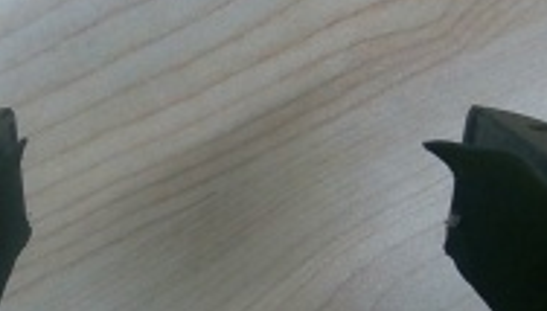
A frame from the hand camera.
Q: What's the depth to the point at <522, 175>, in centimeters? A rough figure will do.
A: 9
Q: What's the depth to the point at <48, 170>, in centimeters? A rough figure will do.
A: 14
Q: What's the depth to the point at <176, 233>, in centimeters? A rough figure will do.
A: 14
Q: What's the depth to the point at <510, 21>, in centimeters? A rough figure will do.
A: 15
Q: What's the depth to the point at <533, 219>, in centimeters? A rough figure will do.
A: 9
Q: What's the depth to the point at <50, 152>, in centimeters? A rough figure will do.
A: 14
